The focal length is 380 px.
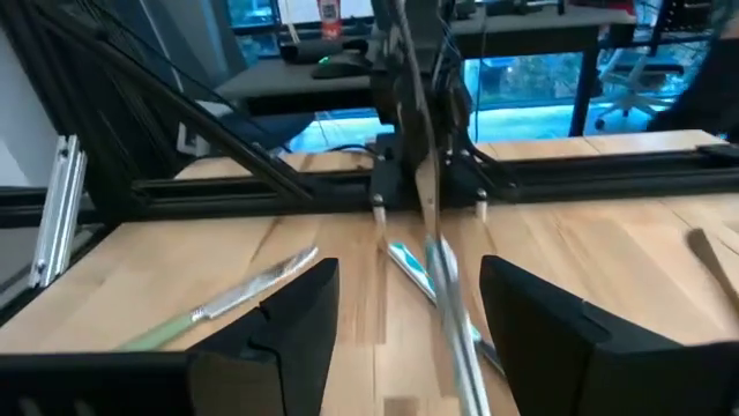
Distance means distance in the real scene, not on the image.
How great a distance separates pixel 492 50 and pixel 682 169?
378mm

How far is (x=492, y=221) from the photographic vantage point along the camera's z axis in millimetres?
379

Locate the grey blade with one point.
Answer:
(445, 294)

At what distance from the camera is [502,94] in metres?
3.157

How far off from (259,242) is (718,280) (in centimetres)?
39.4

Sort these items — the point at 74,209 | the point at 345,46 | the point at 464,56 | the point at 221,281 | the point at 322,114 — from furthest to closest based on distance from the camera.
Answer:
the point at 345,46 → the point at 322,114 → the point at 464,56 → the point at 74,209 → the point at 221,281

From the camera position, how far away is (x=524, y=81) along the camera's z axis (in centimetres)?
307.9

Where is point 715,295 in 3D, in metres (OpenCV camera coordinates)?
(0.248, 0.063, 0.271)

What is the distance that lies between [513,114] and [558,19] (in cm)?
266.8

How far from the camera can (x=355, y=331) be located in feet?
0.891

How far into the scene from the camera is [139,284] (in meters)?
0.336

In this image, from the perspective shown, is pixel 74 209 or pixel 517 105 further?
pixel 517 105

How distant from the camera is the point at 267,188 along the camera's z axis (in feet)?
1.469

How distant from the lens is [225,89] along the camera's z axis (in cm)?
74.3

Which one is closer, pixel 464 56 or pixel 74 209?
pixel 74 209

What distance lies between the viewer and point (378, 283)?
1.030 feet

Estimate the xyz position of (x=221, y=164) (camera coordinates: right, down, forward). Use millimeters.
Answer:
(-228, -65, 548)
